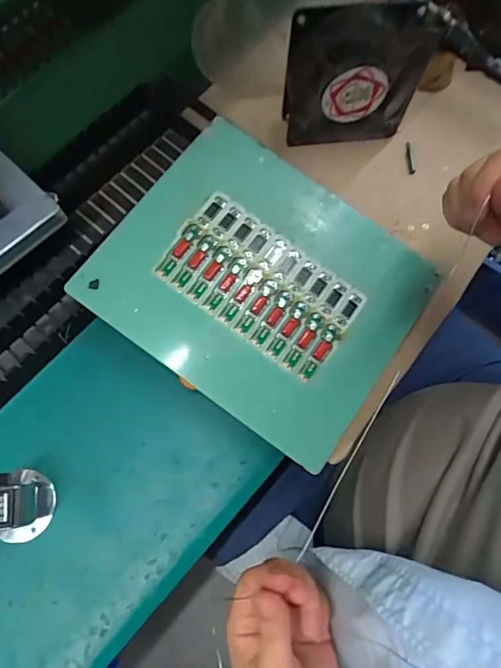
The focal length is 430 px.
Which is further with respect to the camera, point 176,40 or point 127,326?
point 176,40

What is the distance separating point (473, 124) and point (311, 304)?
29.2 centimetres

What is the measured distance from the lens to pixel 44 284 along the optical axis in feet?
1.344

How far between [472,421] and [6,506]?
364mm

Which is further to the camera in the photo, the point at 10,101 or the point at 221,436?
the point at 10,101

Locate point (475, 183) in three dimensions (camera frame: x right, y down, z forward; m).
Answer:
(0.155, -0.104, 0.299)

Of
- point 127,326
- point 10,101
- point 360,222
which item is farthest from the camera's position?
point 10,101

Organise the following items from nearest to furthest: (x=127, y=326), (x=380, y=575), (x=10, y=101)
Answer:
(x=380, y=575)
(x=127, y=326)
(x=10, y=101)

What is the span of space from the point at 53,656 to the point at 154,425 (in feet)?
0.593

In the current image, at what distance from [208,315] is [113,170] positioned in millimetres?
214

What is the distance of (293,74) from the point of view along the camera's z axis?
15.60 inches

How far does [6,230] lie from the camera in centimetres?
37.1

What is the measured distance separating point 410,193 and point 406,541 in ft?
1.090

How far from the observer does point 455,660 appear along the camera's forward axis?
19.9 centimetres

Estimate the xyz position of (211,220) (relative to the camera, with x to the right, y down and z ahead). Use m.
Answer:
(-0.035, -0.101, 0.384)

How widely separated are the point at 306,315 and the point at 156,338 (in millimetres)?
130

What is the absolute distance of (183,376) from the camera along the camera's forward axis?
0.354 meters

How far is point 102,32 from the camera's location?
1.805 ft

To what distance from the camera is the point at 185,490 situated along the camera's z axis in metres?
0.361

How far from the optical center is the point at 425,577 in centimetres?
23.7

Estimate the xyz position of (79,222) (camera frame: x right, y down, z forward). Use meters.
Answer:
(-0.169, -0.110, 0.426)

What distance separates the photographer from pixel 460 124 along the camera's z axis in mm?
473
